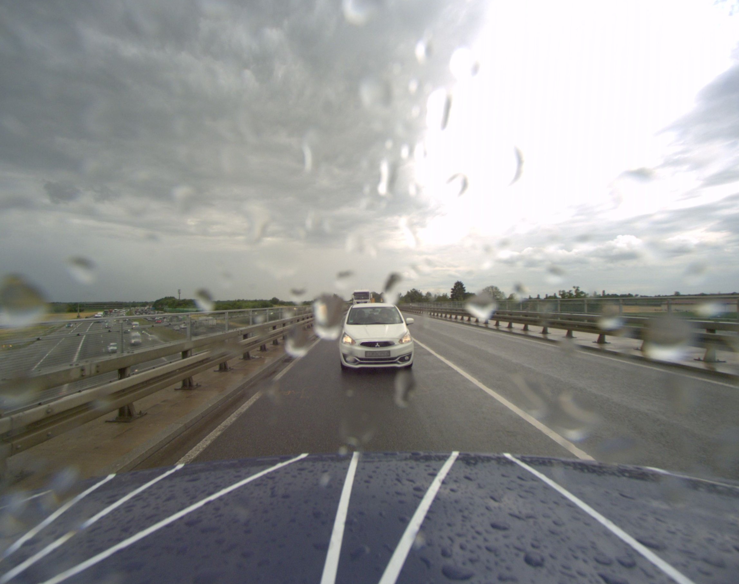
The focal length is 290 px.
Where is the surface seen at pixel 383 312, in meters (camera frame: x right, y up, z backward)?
(0.37, -0.58, -8.08)

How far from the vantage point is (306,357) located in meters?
8.93

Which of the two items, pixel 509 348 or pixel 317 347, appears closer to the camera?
pixel 509 348

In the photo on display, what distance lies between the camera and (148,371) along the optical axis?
3890mm

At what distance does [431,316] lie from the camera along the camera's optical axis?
28408 millimetres

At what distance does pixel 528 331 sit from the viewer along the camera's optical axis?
12872 millimetres

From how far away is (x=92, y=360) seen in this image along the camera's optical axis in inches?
165

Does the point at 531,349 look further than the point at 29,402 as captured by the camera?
Yes

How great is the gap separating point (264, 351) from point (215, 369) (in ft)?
11.4

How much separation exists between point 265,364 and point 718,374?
9.51 m

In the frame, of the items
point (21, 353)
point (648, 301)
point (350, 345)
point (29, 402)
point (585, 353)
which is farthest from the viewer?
point (648, 301)

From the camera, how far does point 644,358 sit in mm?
7319

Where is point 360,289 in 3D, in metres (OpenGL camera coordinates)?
(-1.34, 0.26, -42.77)

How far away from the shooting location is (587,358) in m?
7.70

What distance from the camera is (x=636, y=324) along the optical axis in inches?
308

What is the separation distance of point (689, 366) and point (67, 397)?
34.7 feet

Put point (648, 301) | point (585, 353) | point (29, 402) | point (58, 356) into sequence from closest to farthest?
point (29, 402) < point (58, 356) < point (585, 353) < point (648, 301)

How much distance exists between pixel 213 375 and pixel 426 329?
40.9 feet

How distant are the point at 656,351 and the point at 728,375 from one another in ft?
8.24

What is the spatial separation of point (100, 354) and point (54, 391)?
2018 mm

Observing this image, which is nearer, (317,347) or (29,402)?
(29,402)

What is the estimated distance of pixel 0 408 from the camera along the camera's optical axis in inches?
87.2

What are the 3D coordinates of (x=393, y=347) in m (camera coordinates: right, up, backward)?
(0.53, -1.24, -6.48)
